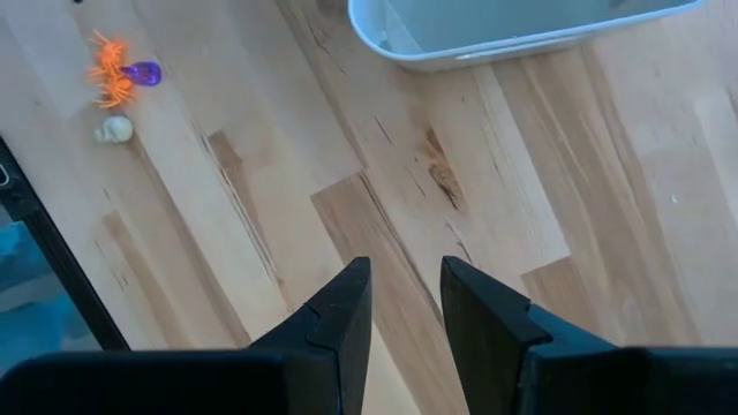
If the frame stays fixed, which way must the picture move to put the purple trinket at <142, 73> in the centre, left or right?
1: right 2: left
=> 1
In the camera image, which side of the purple trinket at <142, 73>, left or right, is the one nearer the gripper?
1: left 2: right
=> 2
